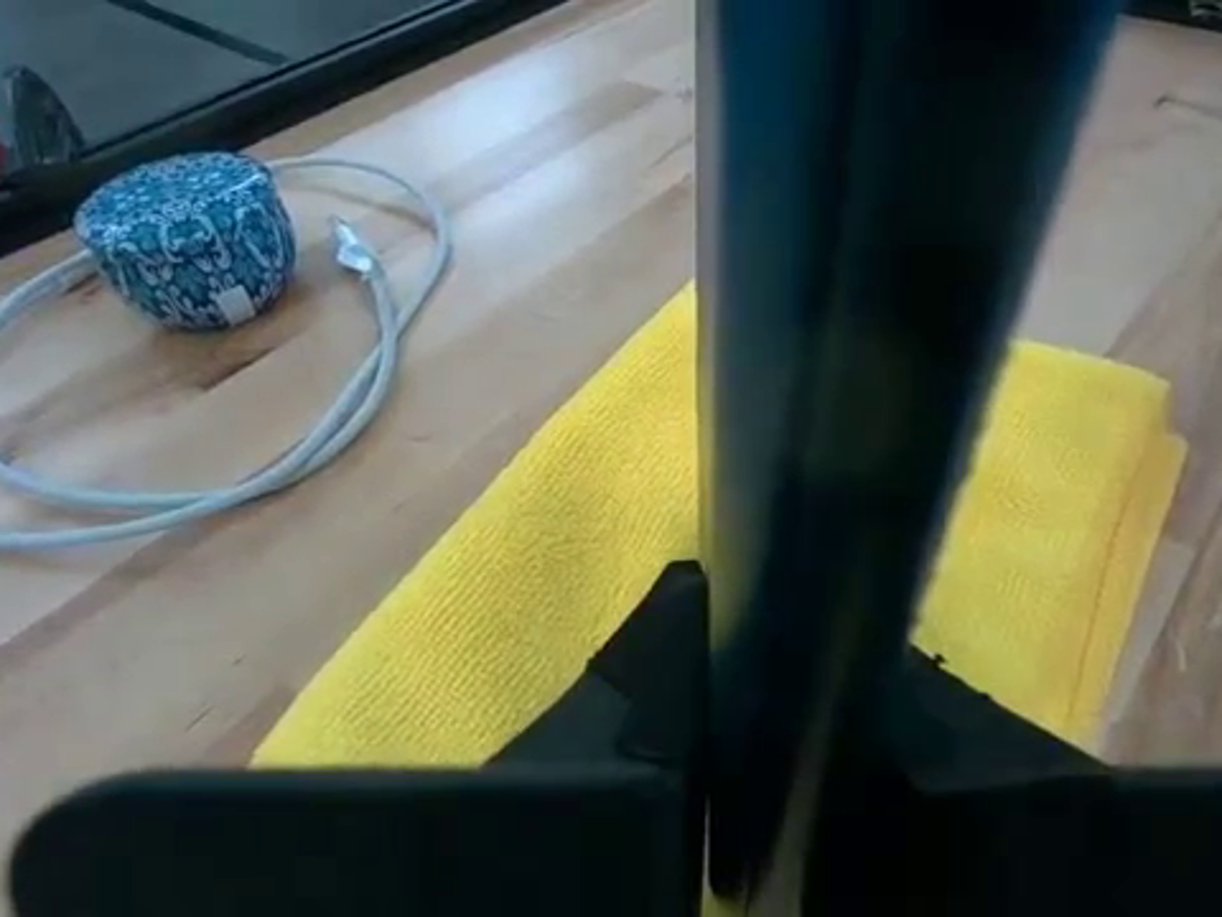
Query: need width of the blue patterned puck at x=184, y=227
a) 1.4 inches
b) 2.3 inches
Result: b
